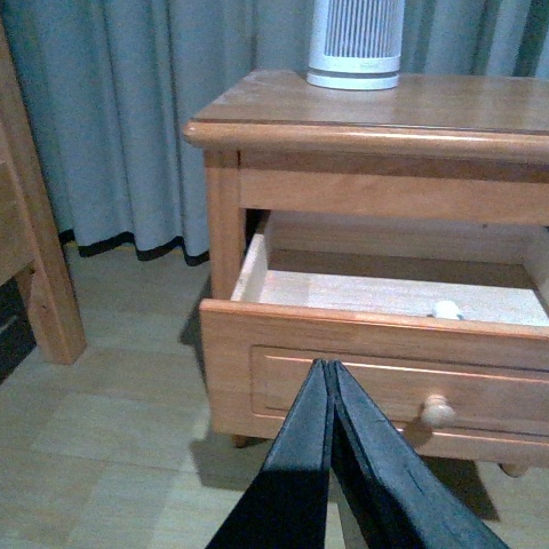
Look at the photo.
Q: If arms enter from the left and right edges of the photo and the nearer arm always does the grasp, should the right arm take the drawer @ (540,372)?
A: yes
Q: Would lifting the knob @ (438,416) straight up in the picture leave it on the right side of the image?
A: yes
